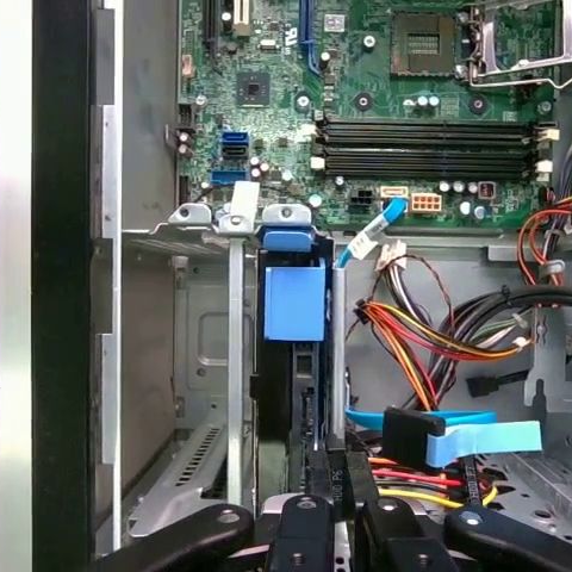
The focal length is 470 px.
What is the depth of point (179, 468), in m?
0.237
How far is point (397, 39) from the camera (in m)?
0.307
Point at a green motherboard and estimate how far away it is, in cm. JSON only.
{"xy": [334, 101], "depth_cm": 30.8}
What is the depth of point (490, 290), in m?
0.322
